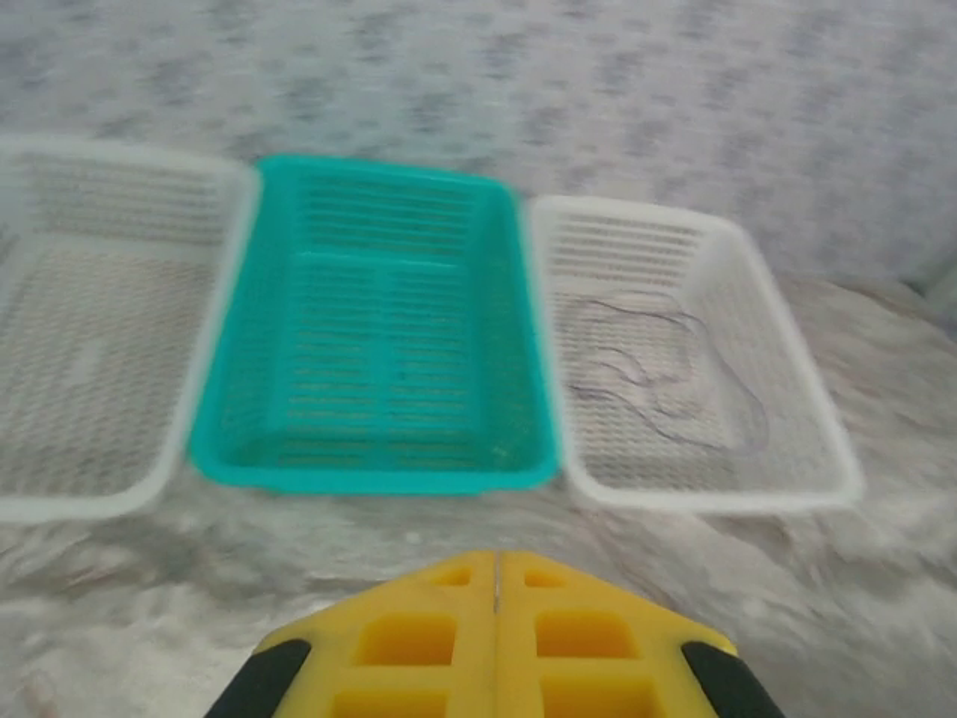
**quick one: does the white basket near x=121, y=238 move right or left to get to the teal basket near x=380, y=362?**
right

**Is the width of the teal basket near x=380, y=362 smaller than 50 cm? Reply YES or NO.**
YES

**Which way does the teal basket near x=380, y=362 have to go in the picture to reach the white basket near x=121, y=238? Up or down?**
up

